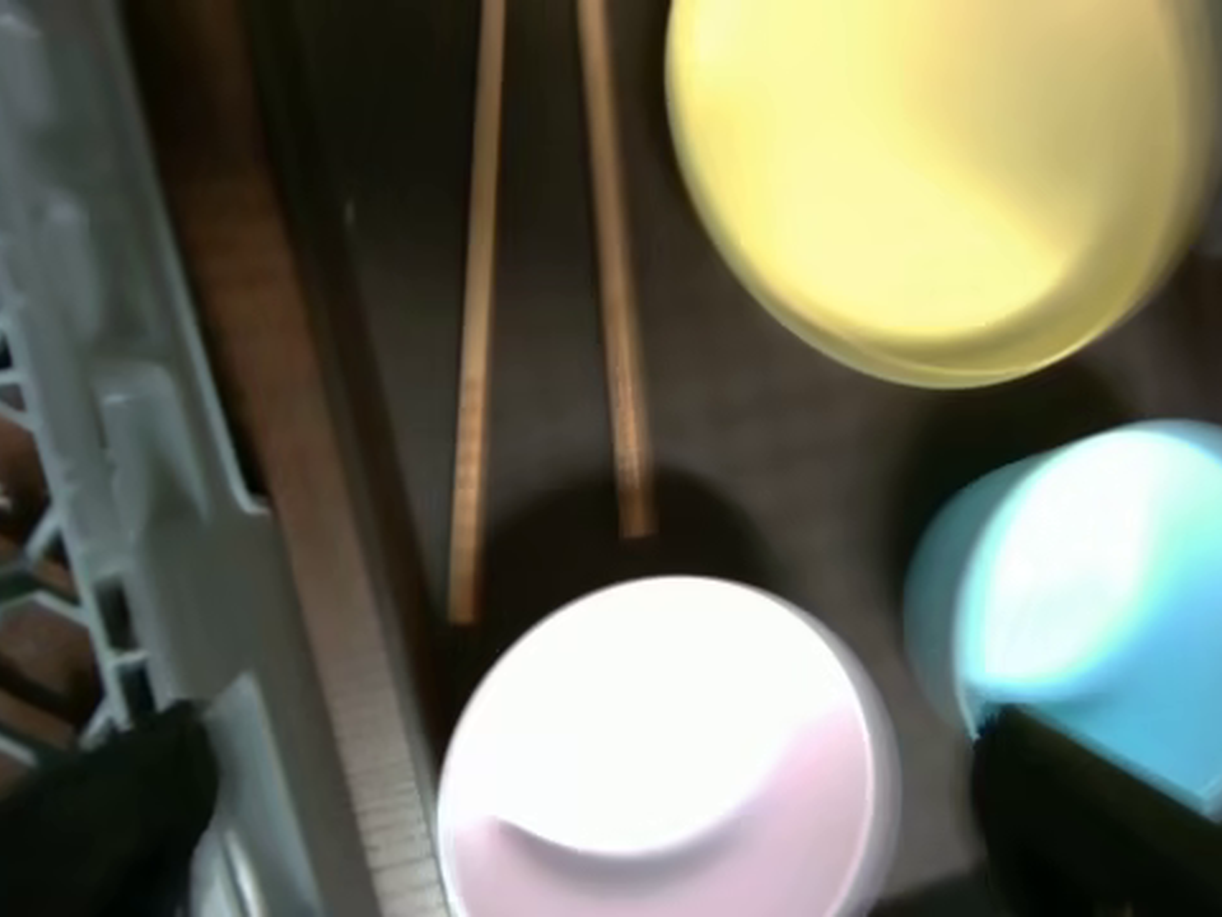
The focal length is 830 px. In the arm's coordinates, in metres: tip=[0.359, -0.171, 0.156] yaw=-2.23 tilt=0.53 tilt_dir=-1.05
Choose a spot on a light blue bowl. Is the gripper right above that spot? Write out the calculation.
Light blue bowl: pixel (1123, 597)
Going straight down, the gripper lands at: (468, 585)
Gap right in the picture ≈ 0.228 m
Gap up in the picture ≈ -0.007 m
Picture right, in the arm's axes = (cos(yaw), sin(yaw)) = (cos(-2.23), sin(-2.23)) = (-0.612, -0.790)
Picture up, in the arm's axes = (-sin(yaw), cos(yaw)) = (0.790, -0.612)
Move = gap right · picture right + gap up · picture up = 0.228 · (-0.612, -0.790) + (-0.007) · (0.790, -0.612) = (-0.145, -0.176) m
New position = tip + move = (0.359, -0.171) + (-0.145, -0.176) = (0.214, -0.347) m
Length of the move = √((-0.145)² + (-0.176)²) = 0.228 m
Lined up (within 0.02 m)? 0.228 ≥ 0.02, so no
